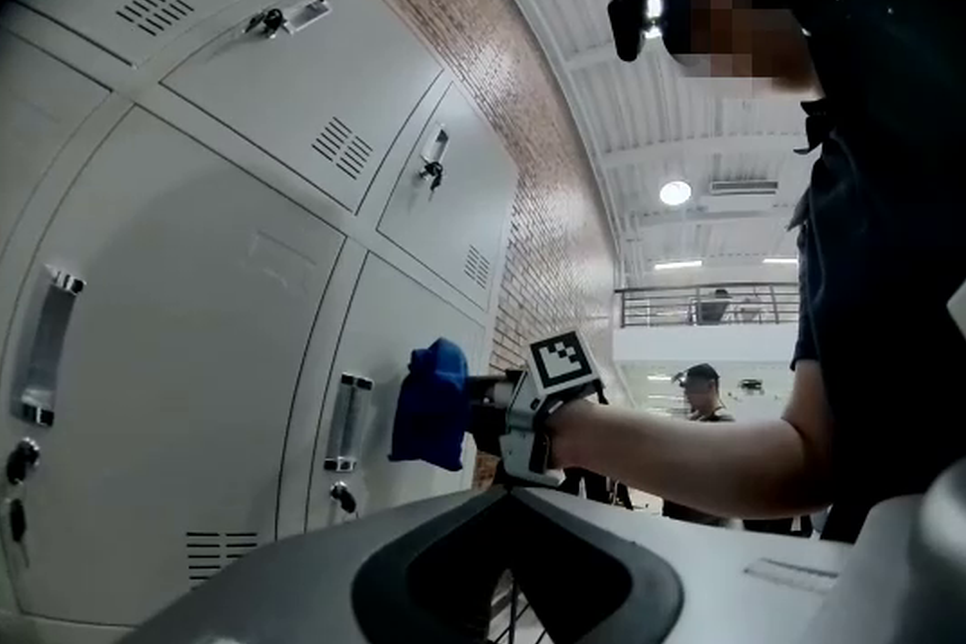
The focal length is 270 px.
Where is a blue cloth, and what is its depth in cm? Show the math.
Position in the image: (430, 418)
Opposite edges: (425, 461), (444, 340)
Apparent size = sqrt((444 - 425)^2 + (461 - 340)^2) = 122 px
Physical size ≈ 14.4 cm
Depth = focal length * physical size / apparent size = 270 * 14.4 / 122 = 31.9 cm
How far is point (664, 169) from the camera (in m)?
3.363
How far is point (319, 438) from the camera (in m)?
0.241
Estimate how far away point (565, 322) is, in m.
2.290
